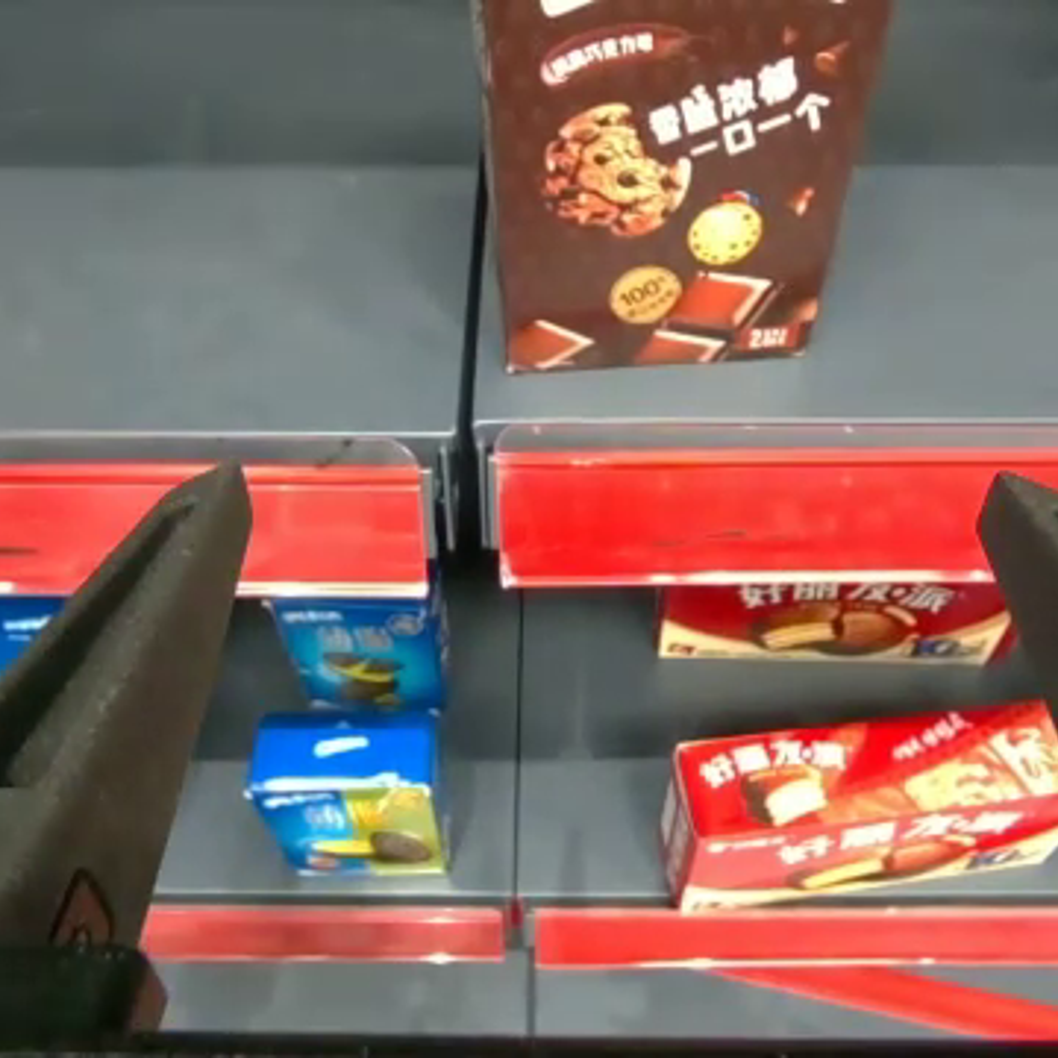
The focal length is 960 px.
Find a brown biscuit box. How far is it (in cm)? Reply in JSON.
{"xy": [671, 104], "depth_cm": 23.0}
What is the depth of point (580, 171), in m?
0.24
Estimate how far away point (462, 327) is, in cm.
31.0
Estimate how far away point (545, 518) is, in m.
0.29
